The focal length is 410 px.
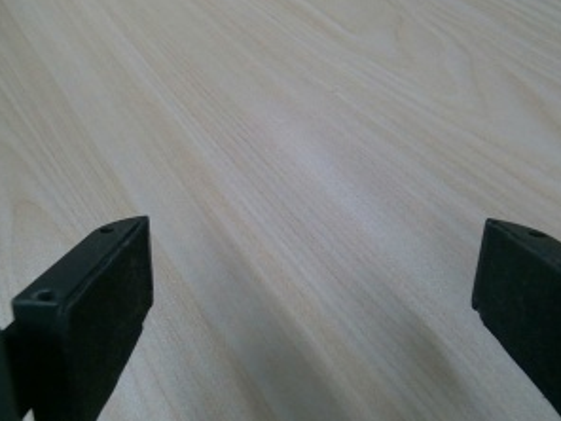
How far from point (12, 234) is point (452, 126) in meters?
0.173

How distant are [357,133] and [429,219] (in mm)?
44

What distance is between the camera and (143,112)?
0.178 meters

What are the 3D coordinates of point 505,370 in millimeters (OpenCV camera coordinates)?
(62, 45, 116)

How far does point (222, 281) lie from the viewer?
0.137 metres

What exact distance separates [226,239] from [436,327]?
0.238 feet

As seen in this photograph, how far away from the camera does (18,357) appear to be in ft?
0.201

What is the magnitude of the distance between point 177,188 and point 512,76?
0.142 metres

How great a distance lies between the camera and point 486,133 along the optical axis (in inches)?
6.11

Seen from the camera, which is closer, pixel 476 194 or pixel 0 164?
pixel 476 194

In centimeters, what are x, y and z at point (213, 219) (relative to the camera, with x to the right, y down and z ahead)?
(-2.4, 0.3, 14.9)

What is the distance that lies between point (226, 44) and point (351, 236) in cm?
11.5

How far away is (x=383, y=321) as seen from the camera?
0.126 meters

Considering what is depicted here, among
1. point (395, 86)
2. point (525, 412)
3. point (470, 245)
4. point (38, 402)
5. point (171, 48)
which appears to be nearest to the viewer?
point (38, 402)

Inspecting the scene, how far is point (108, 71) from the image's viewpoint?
19.5 centimetres

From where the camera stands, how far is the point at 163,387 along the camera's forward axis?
122mm

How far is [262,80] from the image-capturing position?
18.1cm

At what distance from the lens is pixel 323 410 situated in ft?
0.378

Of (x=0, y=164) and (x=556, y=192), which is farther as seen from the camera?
(x=0, y=164)

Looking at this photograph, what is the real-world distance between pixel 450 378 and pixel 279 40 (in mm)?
155

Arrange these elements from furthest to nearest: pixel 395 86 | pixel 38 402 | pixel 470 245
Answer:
pixel 395 86 → pixel 470 245 → pixel 38 402

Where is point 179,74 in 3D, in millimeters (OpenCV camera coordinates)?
(-47, -62, 188)
